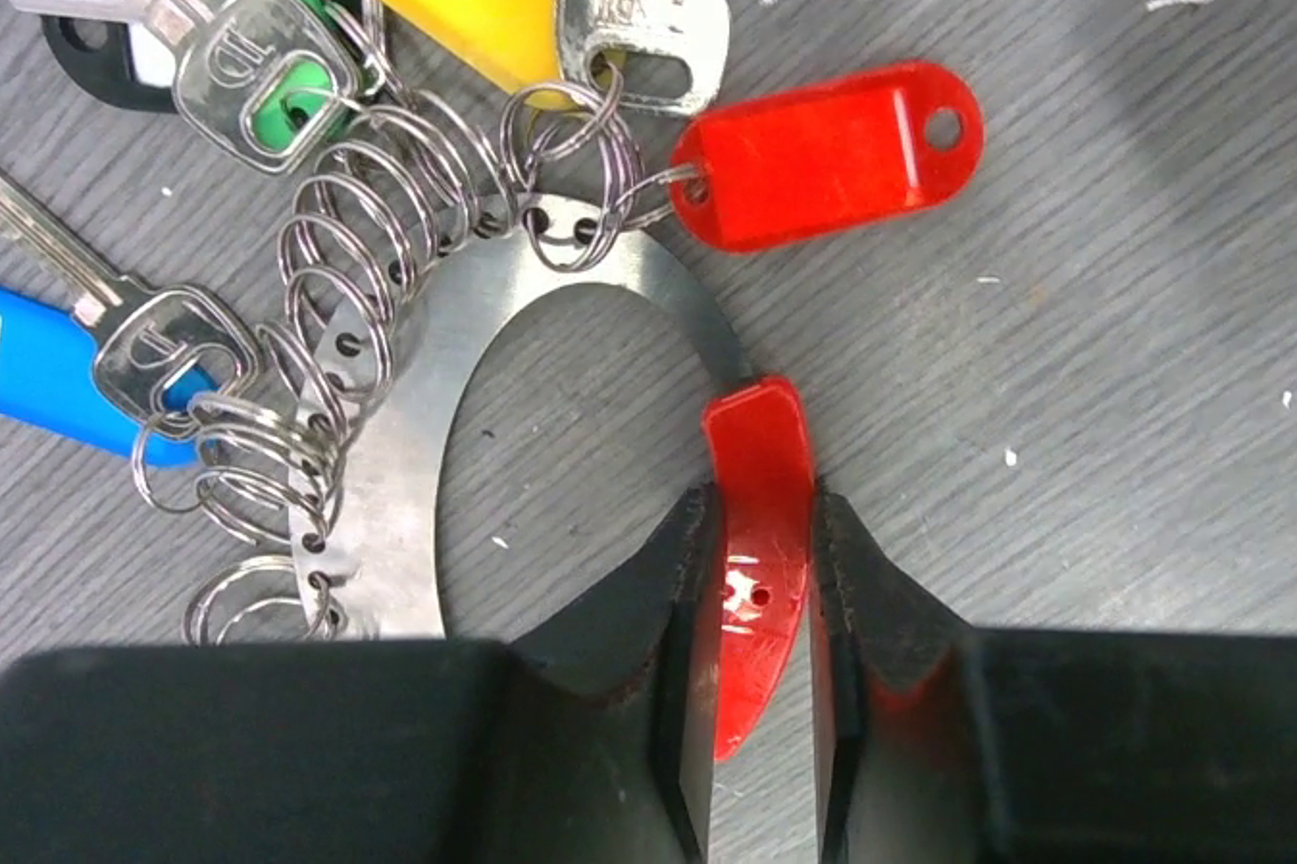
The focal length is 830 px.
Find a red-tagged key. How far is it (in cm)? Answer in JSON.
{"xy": [828, 156], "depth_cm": 12.6}
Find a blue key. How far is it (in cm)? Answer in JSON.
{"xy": [29, 349], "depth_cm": 13.7}
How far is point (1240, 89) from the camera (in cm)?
12.7
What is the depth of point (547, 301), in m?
0.14
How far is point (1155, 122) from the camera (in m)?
0.13
